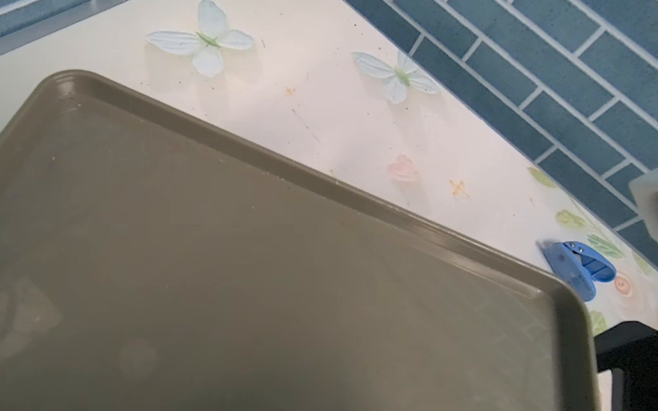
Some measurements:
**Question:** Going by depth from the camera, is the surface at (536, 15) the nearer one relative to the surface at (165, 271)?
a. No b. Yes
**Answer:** a

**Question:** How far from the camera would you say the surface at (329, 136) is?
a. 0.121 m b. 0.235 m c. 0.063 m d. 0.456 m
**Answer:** d

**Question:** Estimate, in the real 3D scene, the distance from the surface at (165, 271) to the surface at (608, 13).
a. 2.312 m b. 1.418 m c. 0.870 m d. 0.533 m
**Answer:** d

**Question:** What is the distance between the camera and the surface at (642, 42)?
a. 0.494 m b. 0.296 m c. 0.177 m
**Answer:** a

